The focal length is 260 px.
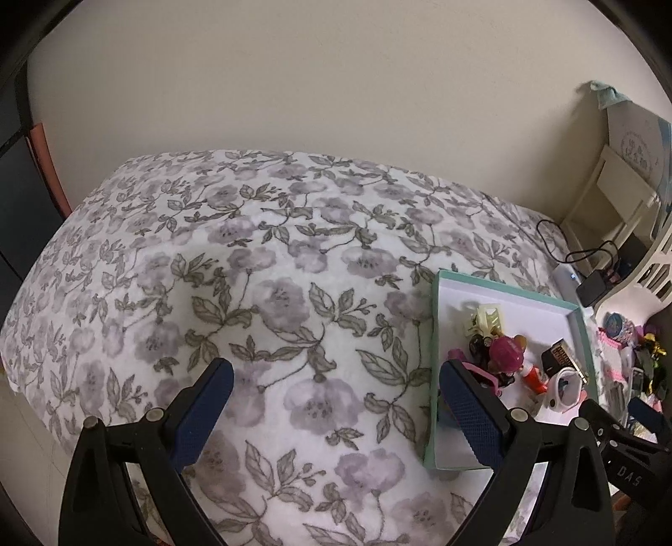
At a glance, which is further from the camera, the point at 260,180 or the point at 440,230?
the point at 260,180

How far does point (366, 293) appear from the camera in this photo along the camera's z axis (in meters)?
0.314

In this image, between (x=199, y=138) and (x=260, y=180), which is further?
(x=199, y=138)

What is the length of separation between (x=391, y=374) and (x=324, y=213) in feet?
0.823

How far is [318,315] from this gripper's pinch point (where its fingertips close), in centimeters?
16.2

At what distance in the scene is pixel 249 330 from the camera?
27.4 centimetres

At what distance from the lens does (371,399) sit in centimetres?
24.1

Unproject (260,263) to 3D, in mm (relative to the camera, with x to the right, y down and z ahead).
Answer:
(-98, -33, 329)

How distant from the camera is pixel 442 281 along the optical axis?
1.036ft

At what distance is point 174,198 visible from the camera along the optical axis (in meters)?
0.414

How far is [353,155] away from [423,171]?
0.540 ft

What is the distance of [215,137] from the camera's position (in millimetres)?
526

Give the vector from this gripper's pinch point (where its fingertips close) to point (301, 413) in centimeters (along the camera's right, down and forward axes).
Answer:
(-3.2, 8.6, 9.7)

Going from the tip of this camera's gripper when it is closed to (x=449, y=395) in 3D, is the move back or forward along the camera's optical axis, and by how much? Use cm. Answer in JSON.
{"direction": "back", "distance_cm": 2.7}

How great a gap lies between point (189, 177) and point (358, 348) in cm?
49.5

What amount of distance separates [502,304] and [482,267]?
67mm

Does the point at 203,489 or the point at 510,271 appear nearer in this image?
the point at 203,489

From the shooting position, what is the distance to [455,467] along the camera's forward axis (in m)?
0.189

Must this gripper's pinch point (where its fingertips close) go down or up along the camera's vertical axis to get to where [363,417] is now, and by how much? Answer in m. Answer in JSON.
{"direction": "down", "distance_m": 0.090}

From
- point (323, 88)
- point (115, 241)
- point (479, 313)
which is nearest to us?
point (479, 313)

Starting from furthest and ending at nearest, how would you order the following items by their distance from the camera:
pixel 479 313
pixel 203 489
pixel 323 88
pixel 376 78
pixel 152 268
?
1. pixel 323 88
2. pixel 376 78
3. pixel 152 268
4. pixel 479 313
5. pixel 203 489

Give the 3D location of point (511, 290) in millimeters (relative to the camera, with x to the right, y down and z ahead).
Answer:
(248, 2, 302)

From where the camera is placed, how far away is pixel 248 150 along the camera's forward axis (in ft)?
1.739

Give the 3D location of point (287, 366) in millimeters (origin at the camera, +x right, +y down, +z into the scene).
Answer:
(-49, 80, 254)

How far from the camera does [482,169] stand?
0.488 metres

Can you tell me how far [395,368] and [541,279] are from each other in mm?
336

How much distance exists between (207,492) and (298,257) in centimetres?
30.2
